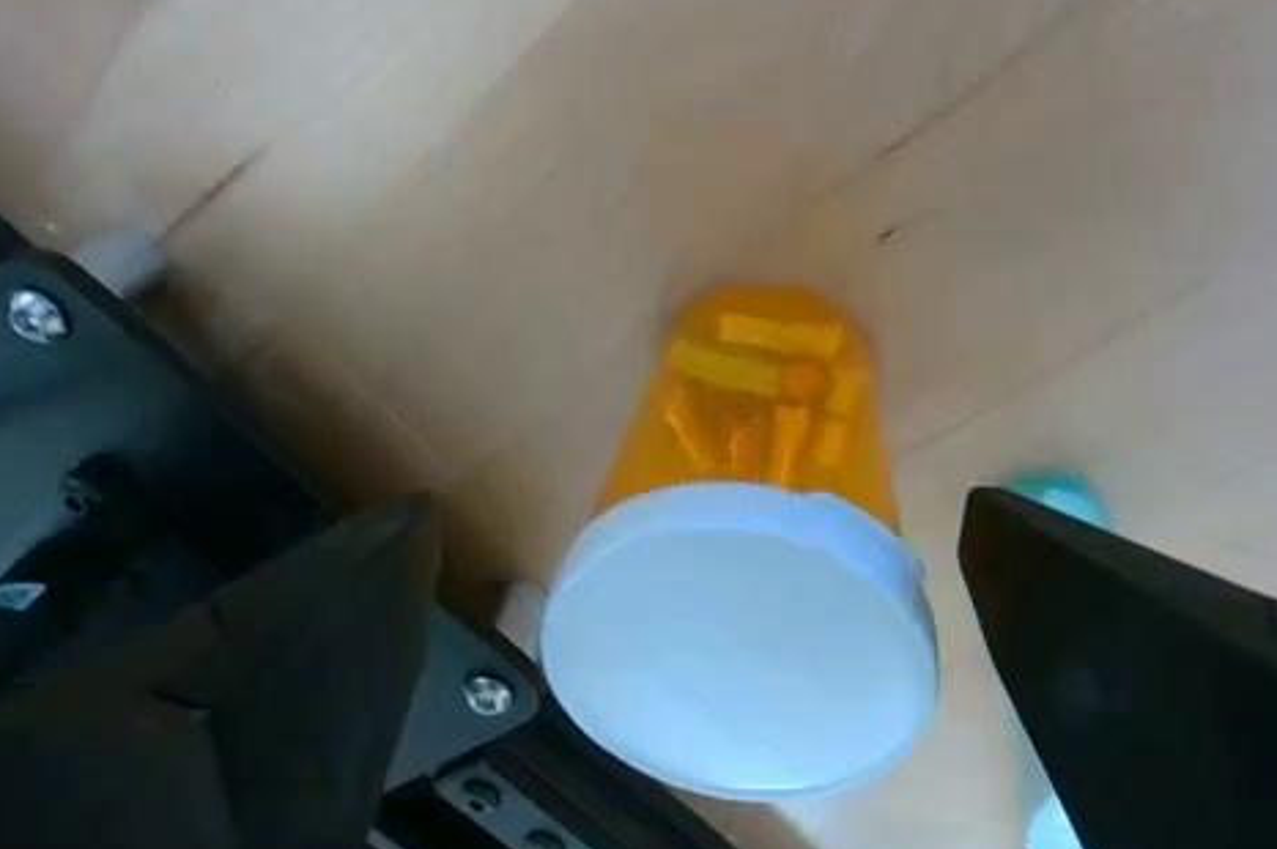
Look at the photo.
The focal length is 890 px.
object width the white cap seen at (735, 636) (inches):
1.8
